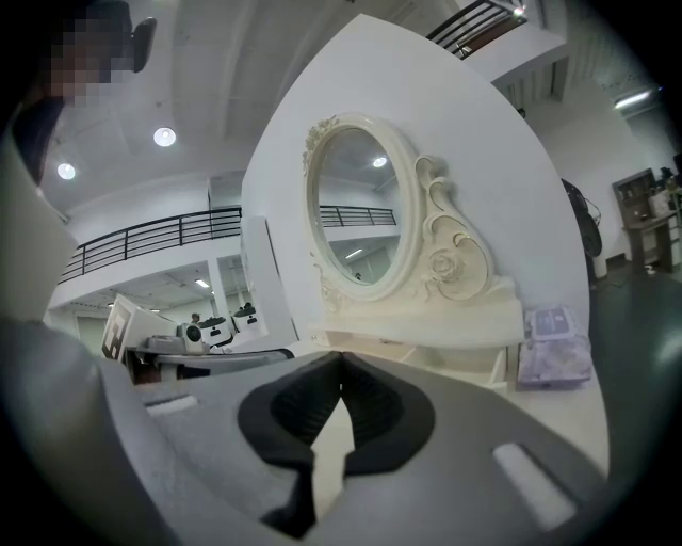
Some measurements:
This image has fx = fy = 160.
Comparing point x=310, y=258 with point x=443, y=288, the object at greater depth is point x=310, y=258.
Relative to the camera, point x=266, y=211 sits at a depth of 1438 millimeters.
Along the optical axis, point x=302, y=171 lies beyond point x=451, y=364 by 516 millimeters.
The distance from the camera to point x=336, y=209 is 625 millimeters.
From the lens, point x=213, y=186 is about 3366 millimeters away.
